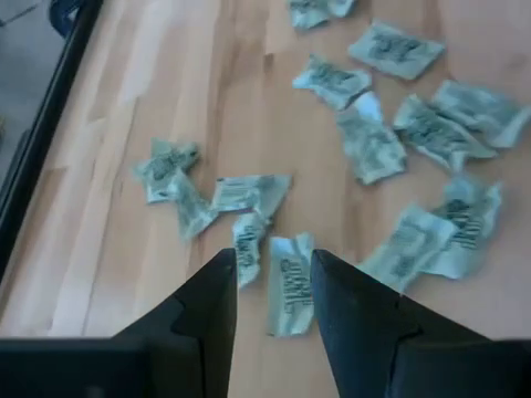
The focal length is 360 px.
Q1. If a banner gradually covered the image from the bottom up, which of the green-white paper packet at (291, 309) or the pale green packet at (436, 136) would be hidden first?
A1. The green-white paper packet.

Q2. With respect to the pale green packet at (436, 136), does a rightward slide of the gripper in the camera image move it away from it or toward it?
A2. Toward it.

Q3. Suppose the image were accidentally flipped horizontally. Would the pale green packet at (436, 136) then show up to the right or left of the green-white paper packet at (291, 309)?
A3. Left.

